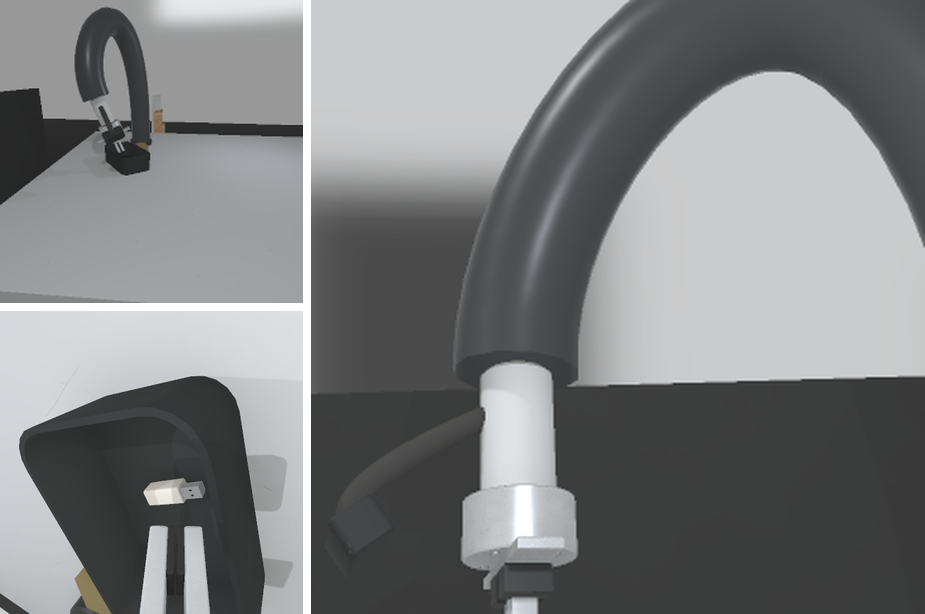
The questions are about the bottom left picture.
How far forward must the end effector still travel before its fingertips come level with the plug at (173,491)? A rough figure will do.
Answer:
5 centimeters along the approach axis.
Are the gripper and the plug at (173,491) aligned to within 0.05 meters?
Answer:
Yes.
